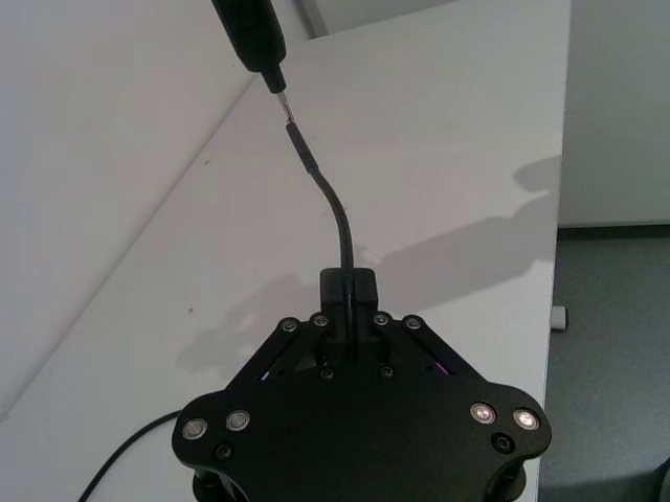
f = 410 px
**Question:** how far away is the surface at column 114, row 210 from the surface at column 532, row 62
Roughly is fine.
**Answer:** 57 cm.

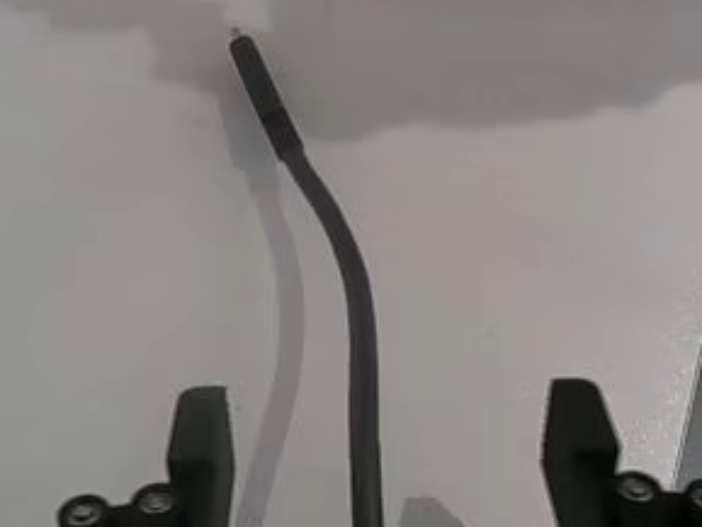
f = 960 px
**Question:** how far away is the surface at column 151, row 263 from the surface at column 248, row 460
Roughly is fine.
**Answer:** 5 cm.

